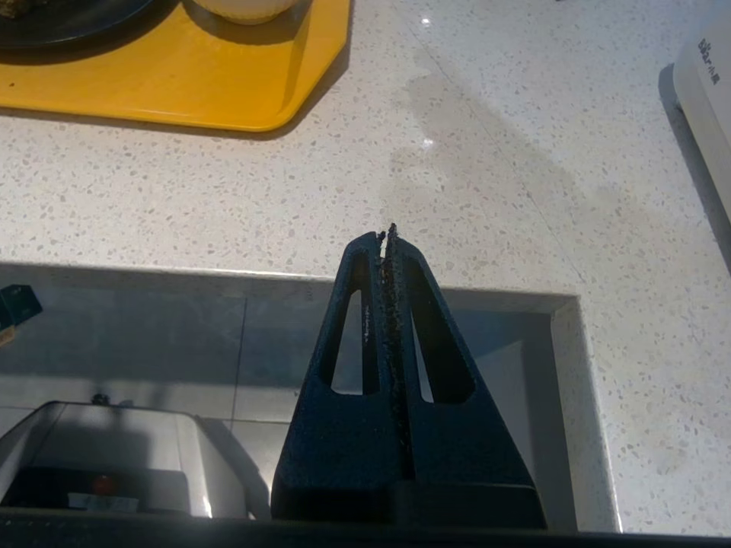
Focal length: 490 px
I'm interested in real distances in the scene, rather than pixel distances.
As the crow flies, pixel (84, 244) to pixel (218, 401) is 0.852 m.
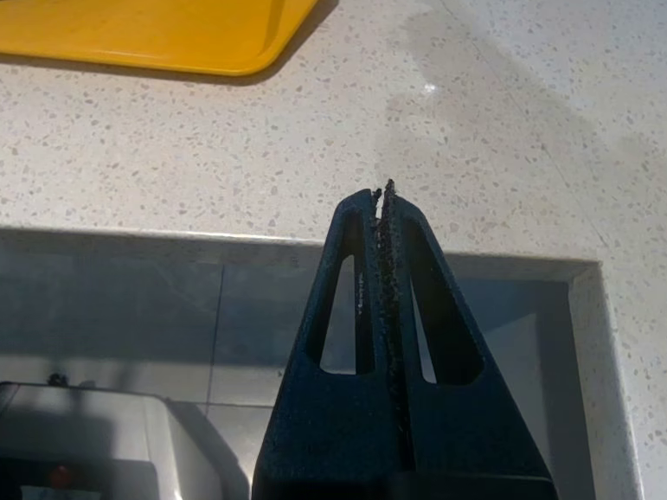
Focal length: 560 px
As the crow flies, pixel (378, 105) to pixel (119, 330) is 0.943 m.
